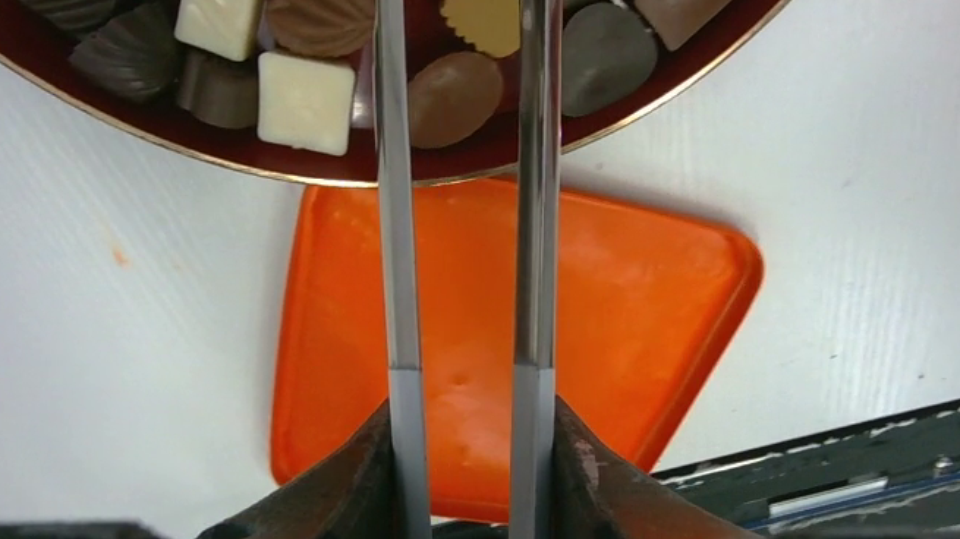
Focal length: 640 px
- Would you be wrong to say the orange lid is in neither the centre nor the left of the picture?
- No
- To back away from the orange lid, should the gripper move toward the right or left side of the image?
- Left
